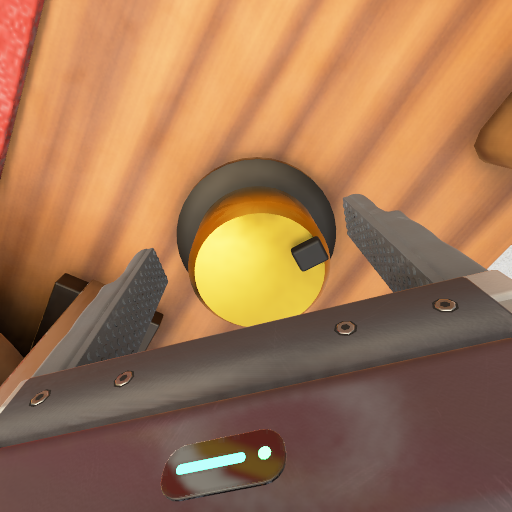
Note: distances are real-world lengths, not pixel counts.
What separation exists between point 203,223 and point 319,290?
8.8 cm

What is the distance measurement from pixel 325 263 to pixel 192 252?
0.085m

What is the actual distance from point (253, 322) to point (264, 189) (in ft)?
0.303

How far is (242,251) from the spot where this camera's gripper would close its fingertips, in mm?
15

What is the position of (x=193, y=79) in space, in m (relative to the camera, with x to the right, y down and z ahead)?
(-0.042, -0.120, 0.216)

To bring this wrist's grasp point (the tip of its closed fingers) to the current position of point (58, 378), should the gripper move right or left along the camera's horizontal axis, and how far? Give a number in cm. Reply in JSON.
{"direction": "left", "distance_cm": 4.6}

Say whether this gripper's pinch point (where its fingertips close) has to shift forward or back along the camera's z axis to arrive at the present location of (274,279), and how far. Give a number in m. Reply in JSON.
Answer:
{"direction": "forward", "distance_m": 0.022}

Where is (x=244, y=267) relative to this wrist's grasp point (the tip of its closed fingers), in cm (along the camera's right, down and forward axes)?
(-0.4, 1.6, 1.7)

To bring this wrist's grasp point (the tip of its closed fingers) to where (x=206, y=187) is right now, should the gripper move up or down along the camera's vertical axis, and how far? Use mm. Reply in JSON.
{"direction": "up", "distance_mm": 42}

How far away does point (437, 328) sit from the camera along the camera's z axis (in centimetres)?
6.1

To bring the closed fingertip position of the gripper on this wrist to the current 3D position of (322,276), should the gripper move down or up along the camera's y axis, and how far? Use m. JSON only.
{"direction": "down", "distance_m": 0.022}

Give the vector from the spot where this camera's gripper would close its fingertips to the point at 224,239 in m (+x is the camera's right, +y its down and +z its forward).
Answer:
(-0.016, -0.002, 0.009)

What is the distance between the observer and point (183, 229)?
247 mm

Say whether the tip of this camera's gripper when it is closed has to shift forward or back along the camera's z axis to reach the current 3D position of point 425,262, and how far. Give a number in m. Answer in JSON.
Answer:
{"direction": "back", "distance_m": 0.085}

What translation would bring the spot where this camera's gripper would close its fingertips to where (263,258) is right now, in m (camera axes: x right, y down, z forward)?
(0.008, 0.010, 0.015)

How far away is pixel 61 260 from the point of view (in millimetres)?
271

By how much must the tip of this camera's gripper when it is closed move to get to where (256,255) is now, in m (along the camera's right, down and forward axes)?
(0.003, 0.008, 0.014)

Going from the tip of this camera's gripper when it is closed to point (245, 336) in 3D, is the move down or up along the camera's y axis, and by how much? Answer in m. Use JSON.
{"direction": "down", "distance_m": 0.027}

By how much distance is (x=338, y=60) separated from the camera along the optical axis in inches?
8.42

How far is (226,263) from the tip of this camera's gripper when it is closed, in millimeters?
26
